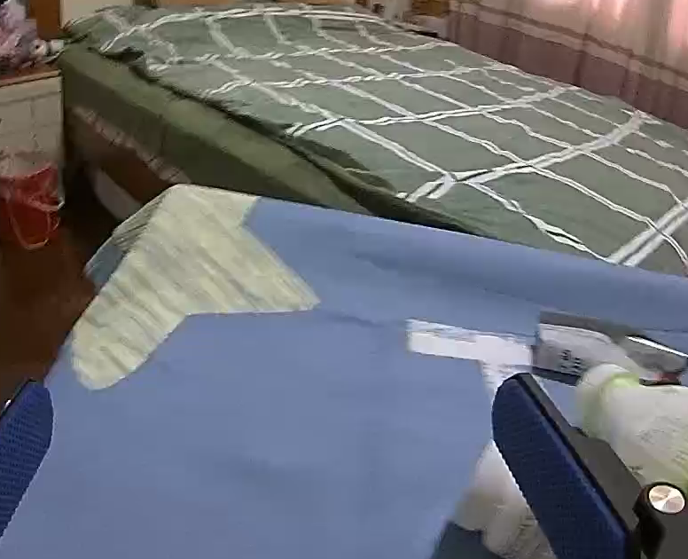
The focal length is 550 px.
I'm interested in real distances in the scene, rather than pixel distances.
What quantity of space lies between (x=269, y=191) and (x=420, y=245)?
2.556 feet

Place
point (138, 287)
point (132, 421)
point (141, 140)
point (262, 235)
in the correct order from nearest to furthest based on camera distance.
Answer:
1. point (132, 421)
2. point (138, 287)
3. point (262, 235)
4. point (141, 140)

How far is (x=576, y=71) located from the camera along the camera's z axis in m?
2.90

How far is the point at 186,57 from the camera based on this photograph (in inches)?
62.41

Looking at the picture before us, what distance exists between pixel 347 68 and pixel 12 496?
6.164 ft

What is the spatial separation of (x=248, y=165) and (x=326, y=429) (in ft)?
3.12

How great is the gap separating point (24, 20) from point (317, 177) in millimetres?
1445

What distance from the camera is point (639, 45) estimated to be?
101.30 inches

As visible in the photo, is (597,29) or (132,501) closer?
(132,501)

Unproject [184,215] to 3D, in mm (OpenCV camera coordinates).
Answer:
(-113, -45, 374)

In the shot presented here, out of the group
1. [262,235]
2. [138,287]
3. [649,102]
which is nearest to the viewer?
[138,287]

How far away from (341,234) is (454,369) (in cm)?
12.8

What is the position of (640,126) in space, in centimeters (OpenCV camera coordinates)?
(118.6, -56.2, 185.8)

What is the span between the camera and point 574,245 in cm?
88.2

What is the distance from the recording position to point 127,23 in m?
1.74

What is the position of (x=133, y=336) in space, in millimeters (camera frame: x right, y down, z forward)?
(-118, 34, 292)

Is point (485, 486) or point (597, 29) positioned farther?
point (597, 29)

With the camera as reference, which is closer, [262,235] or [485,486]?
[485,486]

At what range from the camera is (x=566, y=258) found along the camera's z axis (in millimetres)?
398

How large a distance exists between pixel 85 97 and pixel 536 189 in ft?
4.68

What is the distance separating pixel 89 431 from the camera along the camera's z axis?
23.4cm

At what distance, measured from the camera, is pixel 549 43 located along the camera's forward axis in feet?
9.66

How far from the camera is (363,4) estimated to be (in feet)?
9.76
